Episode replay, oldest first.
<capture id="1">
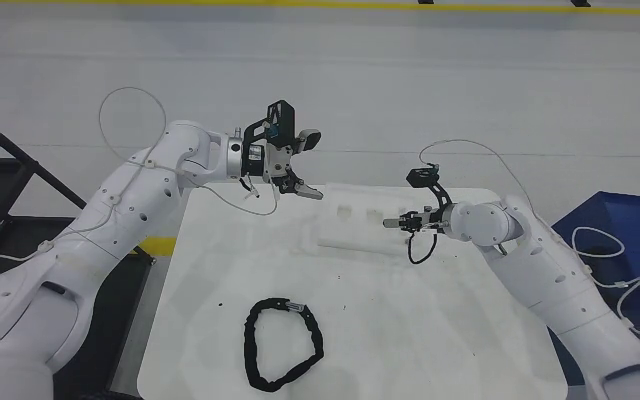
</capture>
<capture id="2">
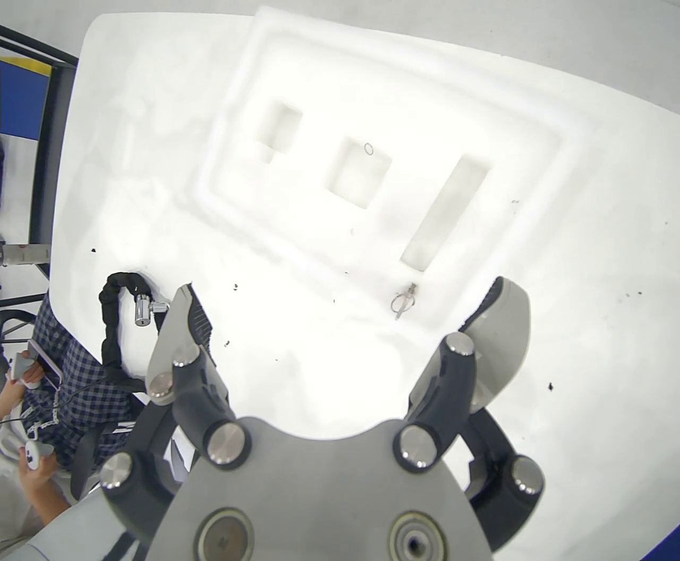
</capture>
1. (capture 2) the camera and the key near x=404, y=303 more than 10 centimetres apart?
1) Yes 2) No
1
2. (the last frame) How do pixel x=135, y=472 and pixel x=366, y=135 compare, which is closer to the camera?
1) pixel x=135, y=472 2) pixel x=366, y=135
1
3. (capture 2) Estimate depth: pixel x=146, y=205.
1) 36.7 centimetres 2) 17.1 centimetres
1
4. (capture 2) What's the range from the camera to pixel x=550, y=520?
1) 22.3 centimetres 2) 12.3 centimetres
1
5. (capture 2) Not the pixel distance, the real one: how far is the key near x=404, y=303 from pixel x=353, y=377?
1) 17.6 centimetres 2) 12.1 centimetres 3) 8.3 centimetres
2
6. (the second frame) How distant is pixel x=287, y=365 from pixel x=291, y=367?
0.5 centimetres
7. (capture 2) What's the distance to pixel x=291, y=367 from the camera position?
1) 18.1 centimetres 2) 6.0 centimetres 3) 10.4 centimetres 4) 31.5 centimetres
4
